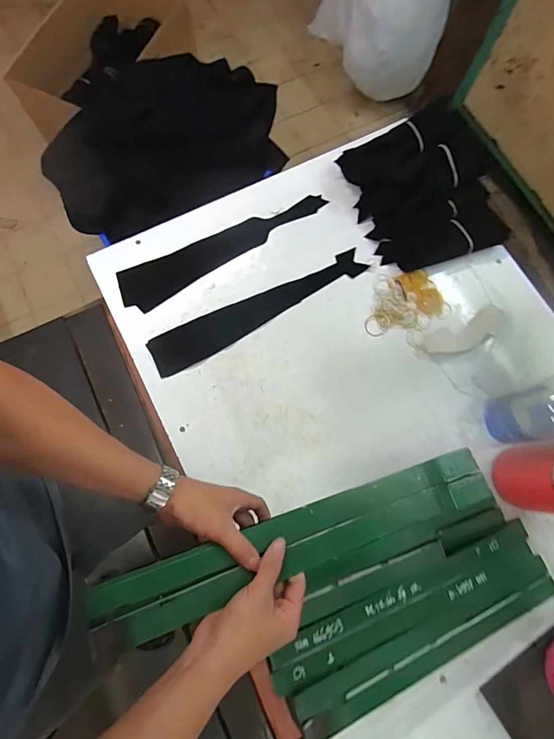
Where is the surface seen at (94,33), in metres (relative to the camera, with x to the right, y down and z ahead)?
(-0.711, -1.314, 1.515)

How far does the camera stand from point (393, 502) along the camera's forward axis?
0.49m

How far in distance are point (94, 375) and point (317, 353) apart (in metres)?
0.96

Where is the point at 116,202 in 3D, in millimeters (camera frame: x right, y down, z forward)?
(-468, -487, 1130)

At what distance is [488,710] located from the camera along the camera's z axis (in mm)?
644

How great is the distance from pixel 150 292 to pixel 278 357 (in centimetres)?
30.4

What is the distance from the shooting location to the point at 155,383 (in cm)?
77.4

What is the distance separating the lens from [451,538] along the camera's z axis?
678 mm

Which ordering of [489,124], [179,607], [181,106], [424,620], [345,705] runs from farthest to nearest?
[489,124] > [181,106] > [424,620] > [345,705] > [179,607]

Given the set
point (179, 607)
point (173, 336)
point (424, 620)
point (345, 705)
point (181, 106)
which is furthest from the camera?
point (181, 106)

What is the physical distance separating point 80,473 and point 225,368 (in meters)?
0.42

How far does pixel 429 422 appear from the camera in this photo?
0.77m

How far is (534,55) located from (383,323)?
152.6cm

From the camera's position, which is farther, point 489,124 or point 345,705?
point 489,124

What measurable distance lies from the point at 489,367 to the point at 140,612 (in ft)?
2.51

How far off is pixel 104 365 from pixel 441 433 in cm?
116.8

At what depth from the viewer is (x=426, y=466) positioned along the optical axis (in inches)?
20.28

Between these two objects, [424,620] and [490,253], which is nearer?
[424,620]

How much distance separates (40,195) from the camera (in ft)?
5.33

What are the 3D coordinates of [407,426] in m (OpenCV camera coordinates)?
(0.256, 0.112, 0.762)

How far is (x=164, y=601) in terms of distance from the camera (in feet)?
1.36

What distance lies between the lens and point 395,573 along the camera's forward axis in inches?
24.65

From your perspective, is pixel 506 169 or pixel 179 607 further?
pixel 506 169
